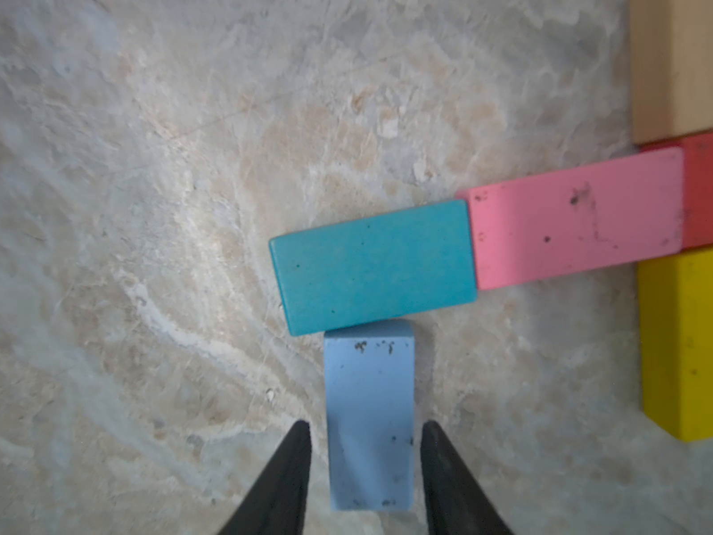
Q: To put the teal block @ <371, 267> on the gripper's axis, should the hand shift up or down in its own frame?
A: up
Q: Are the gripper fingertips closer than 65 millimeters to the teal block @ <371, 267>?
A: yes
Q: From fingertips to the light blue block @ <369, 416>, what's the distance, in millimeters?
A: roughly 6 millimeters
